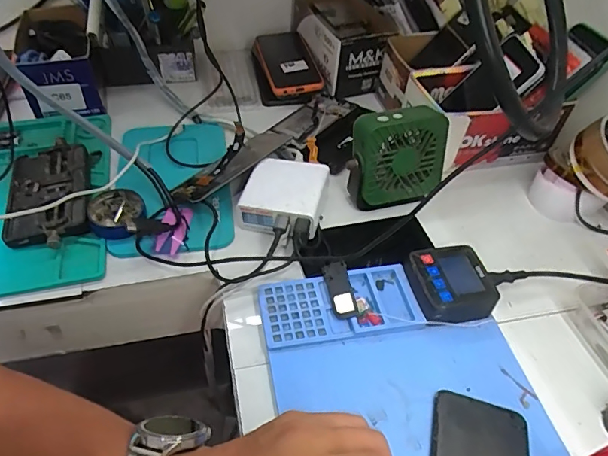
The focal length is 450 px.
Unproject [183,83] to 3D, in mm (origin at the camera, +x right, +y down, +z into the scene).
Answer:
(-189, -226, 692)

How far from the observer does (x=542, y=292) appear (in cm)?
47.5

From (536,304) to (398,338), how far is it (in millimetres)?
157

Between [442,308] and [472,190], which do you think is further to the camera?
[472,190]

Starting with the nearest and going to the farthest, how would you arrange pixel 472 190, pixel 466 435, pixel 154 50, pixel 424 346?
pixel 466 435, pixel 424 346, pixel 472 190, pixel 154 50

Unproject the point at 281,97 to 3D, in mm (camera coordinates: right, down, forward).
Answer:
(-34, -189, 653)

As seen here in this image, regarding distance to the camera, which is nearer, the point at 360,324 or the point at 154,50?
the point at 360,324

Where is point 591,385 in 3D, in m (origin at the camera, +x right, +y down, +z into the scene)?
(0.255, 0.140, 0.419)

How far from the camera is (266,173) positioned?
1.694 ft

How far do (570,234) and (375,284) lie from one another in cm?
27.0

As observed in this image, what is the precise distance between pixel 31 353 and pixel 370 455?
412mm

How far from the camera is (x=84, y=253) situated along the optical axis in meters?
0.463

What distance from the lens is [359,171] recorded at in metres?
0.503

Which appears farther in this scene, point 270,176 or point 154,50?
point 154,50

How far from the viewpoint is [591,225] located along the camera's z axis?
55.4 centimetres

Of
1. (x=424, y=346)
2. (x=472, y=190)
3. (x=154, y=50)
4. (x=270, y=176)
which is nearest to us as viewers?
(x=424, y=346)

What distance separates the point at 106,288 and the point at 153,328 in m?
0.094

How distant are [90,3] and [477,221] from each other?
0.584 meters

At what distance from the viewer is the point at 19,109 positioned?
0.674 meters

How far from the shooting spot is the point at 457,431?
0.366 meters

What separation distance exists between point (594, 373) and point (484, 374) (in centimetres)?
10.7

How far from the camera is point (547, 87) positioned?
52.7cm

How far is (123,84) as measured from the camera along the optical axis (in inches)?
26.45
